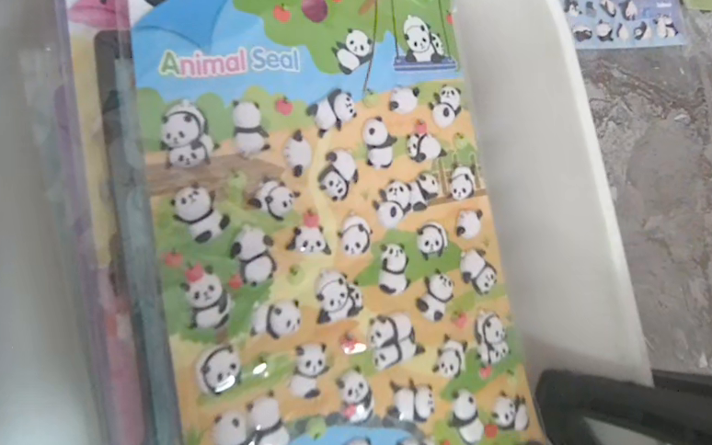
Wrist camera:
[request] distance camera pixel 217,397
I need it in millimetres. No need to be exact. Leave out the unit.
[reply] 144
[request] distance camera pixel 245,202
I need it in millimetres. No need to be exact. Leave out the unit.
[reply] 148
[request] distance camera pixel 399,270
I need it in millimetres. No need to be exact. Leave out the unit.
[reply] 165
[request] distance camera pixel 370,212
I need it in millimetres. No need to be exact. Leave out the unit.
[reply] 162
[request] distance camera pixel 671,291
I need it in millimetres. No need to be exact. Leave out the unit.
[reply] 267
[request] distance camera pixel 341,180
I need it in millimetres. No need to be exact. Leave out the unit.
[reply] 159
